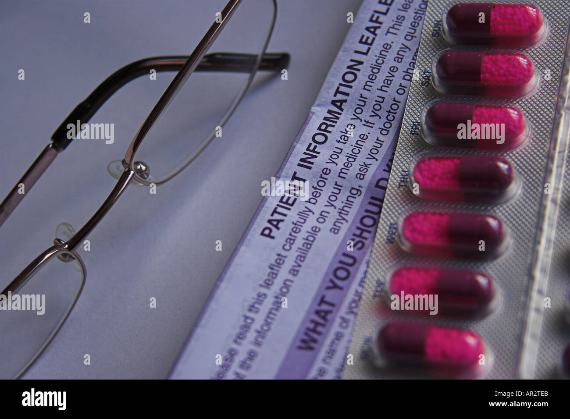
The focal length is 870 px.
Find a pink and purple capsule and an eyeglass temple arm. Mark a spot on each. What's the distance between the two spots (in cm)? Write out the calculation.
Pink and purple capsule: pixel (452, 235), depth ≈ 14.6 cm
Eyeglass temple arm: pixel (161, 66), depth ≈ 18.3 cm
Offset across the image ≈ 6.4 cm
Depth offset = 18.3 − 14.6 = 3.7 cm
Distance = √(offset across the image² + depth offset²) = √(6.4² + 3.7²) = 7.4 cm
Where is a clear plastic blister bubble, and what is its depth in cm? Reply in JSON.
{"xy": [430, 350], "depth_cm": 13.8}
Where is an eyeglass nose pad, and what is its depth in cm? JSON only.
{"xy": [138, 168], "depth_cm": 16.7}
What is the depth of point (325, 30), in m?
0.189
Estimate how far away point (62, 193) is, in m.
0.172
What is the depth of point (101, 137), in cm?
17.8
